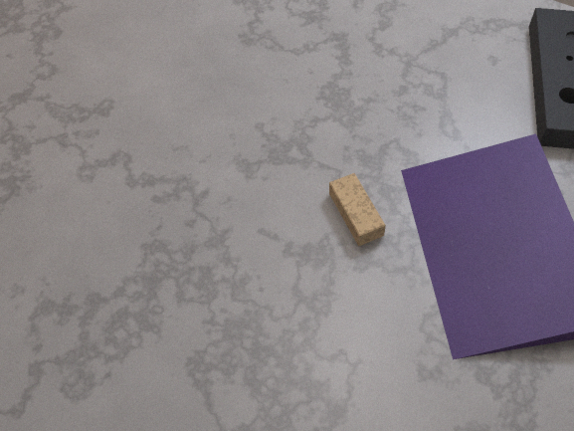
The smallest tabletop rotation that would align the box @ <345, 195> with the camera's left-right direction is 67°.
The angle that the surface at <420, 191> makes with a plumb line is 77°.
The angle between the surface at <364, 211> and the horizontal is 0°.
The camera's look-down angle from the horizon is 58°.
